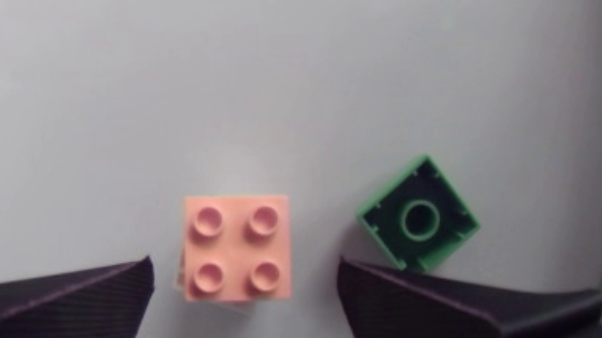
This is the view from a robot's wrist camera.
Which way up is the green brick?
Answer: The green brick is upside down, with its hollow underside facing the camera.
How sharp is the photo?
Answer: The photo is a little soft and grainy, but the bricks are still easy to make out.
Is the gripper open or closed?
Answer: It is open.
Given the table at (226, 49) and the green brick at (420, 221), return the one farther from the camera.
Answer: The table.
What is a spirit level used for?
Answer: A spirit level is used to check whether a surface is perfectly horizontal or vertical.
